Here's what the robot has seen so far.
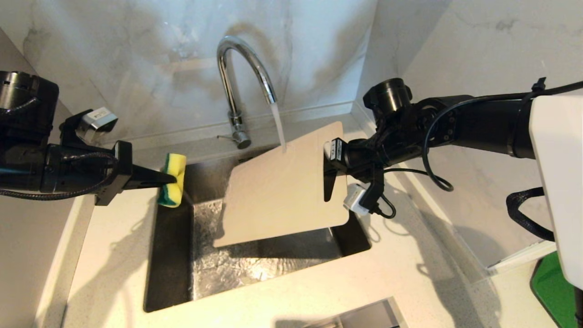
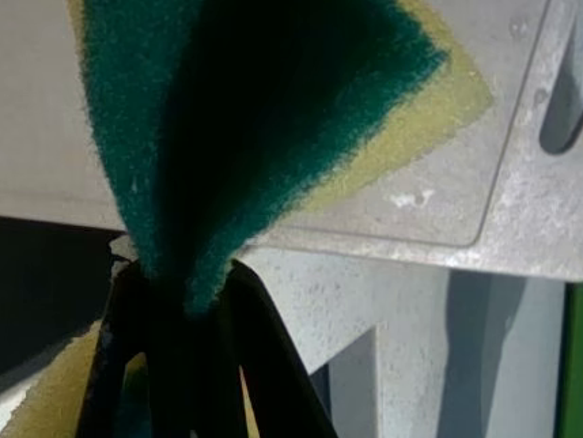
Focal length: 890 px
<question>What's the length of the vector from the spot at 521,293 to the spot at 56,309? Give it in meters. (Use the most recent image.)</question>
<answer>0.512 m.</answer>
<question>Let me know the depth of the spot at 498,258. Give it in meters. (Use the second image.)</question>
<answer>0.355 m.</answer>
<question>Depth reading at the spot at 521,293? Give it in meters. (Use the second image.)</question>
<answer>0.831 m.</answer>
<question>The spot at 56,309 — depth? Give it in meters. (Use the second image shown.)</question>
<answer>0.426 m.</answer>
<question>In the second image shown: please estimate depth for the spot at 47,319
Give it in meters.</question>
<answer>0.415 m.</answer>
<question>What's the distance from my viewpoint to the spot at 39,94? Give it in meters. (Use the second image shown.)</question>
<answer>0.292 m.</answer>
